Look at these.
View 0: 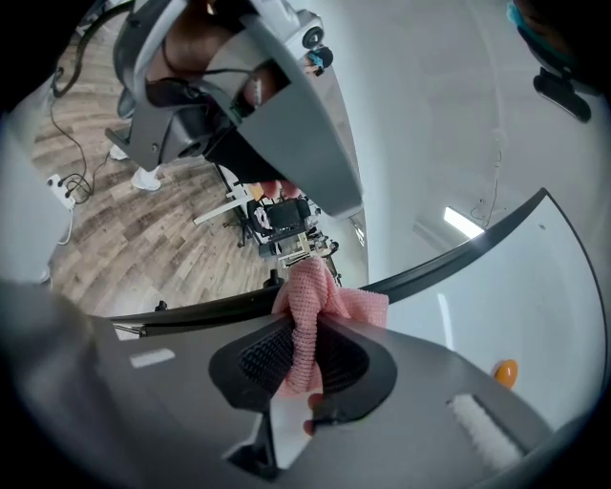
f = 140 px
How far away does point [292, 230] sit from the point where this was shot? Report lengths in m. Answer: 2.64 m
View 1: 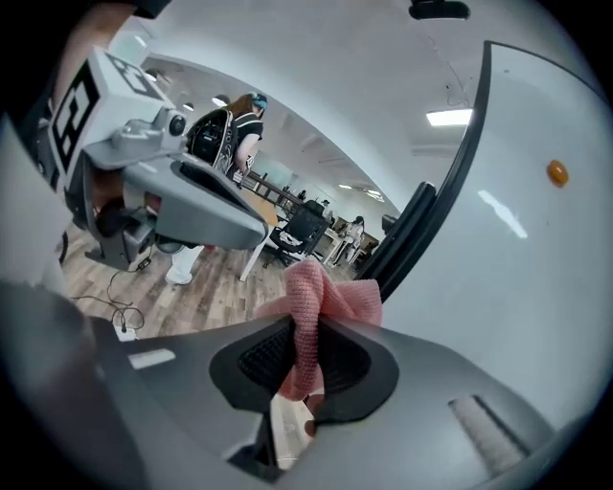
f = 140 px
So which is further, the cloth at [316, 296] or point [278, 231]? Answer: point [278, 231]
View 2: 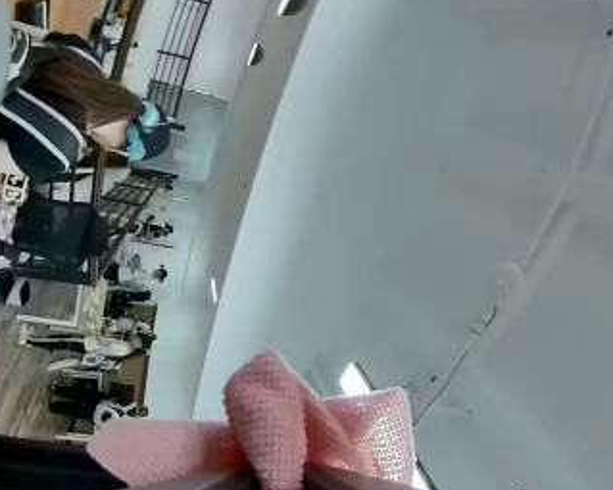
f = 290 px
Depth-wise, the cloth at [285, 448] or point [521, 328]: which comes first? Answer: the cloth at [285, 448]
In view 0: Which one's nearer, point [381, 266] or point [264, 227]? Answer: point [264, 227]
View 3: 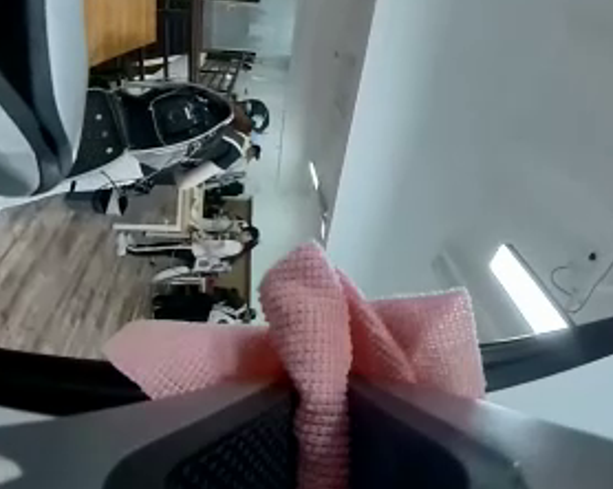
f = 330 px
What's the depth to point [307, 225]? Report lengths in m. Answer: 5.92 m
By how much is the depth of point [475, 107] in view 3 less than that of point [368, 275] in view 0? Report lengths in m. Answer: 1.34 m
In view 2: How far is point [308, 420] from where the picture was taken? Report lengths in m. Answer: 0.09 m
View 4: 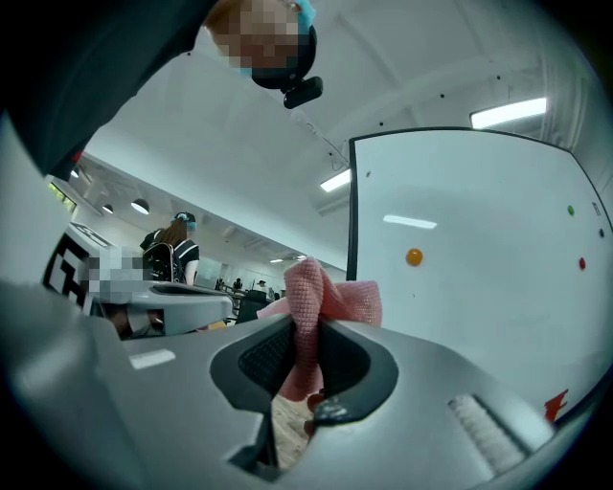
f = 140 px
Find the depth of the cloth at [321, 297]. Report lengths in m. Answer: 0.10 m
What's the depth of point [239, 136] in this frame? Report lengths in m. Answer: 2.23 m
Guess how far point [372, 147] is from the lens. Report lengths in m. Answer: 0.40 m
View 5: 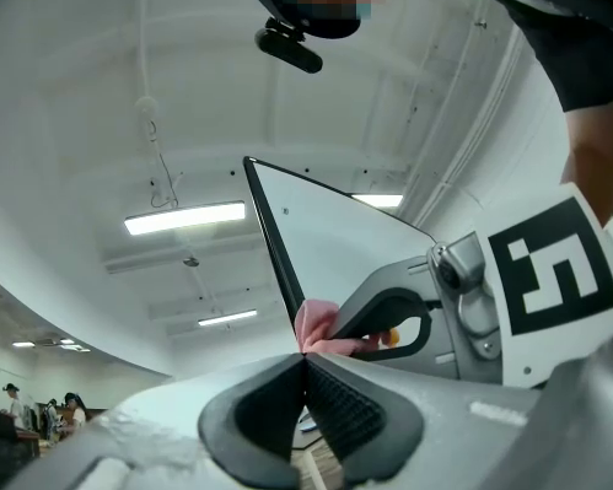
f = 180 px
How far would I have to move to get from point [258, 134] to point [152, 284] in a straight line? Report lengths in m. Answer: 2.97 m
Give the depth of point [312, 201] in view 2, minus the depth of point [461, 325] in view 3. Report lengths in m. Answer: 2.49 m
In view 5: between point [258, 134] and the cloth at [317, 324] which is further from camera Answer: point [258, 134]
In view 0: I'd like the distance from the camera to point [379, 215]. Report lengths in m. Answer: 2.74 m
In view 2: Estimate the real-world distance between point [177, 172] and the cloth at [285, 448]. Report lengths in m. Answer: 7.96 m
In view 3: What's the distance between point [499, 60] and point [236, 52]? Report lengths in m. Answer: 5.92 m
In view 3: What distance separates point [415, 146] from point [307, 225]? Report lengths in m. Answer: 3.45 m
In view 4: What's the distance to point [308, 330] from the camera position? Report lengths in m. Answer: 0.09 m
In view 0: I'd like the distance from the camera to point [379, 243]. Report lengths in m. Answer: 3.15 m
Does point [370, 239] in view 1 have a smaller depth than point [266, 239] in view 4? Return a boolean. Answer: false
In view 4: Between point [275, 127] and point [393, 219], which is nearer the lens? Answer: point [393, 219]
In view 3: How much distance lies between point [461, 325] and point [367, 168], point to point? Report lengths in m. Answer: 2.68 m
